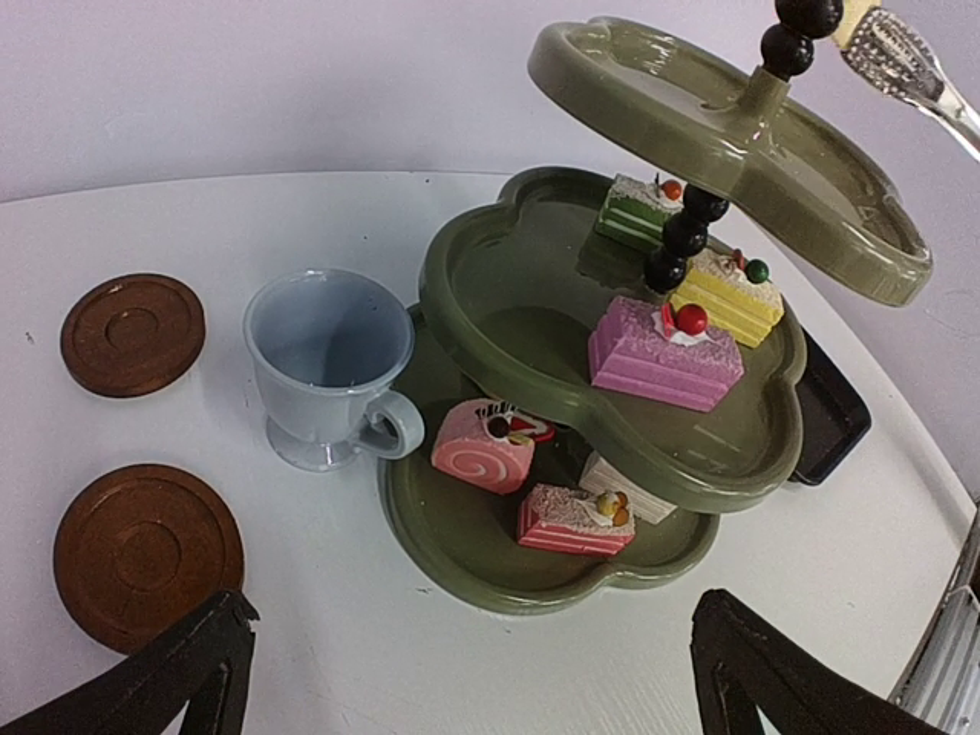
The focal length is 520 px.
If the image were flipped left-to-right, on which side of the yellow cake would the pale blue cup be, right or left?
Right.

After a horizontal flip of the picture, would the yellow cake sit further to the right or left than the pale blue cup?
Left.

